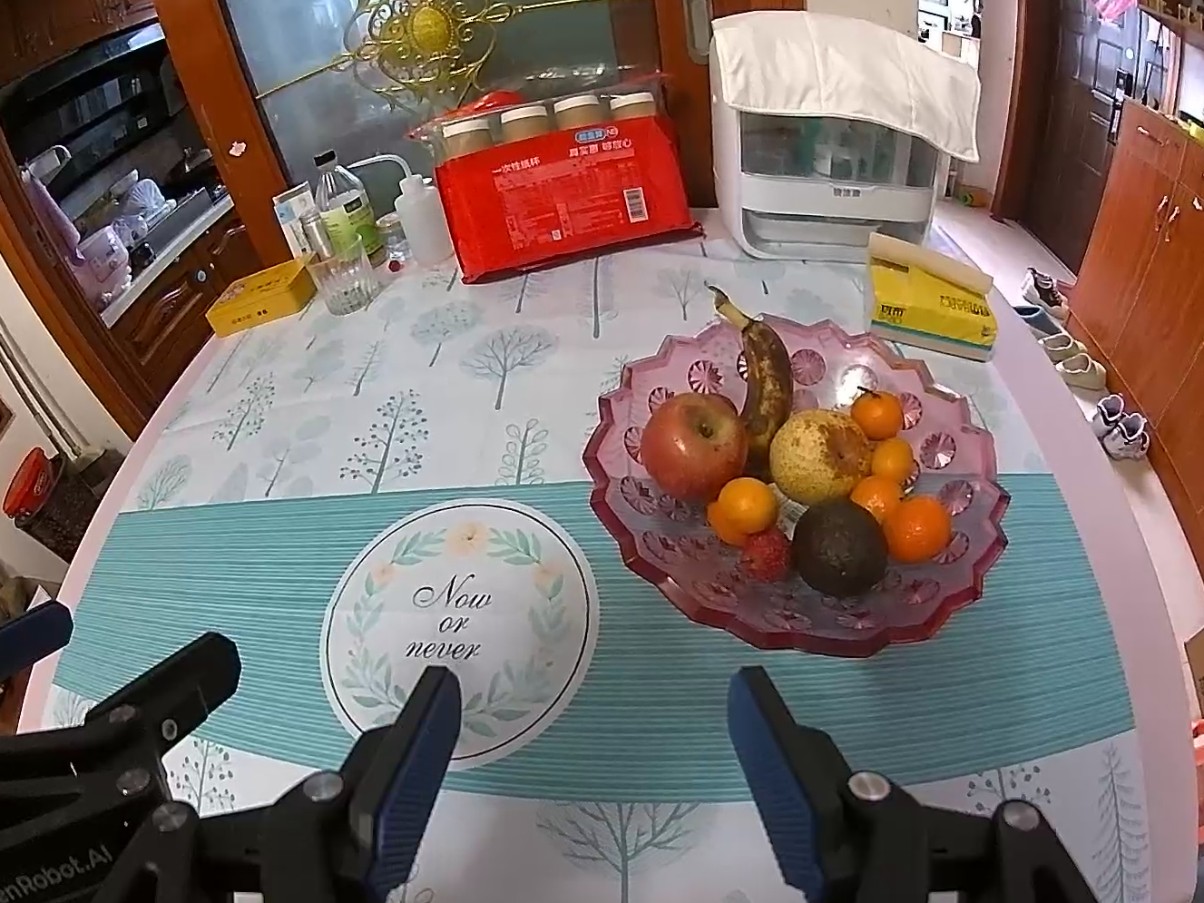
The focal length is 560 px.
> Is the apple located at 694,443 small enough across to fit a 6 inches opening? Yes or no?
yes
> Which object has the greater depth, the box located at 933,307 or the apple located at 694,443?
box
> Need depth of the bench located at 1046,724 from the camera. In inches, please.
10
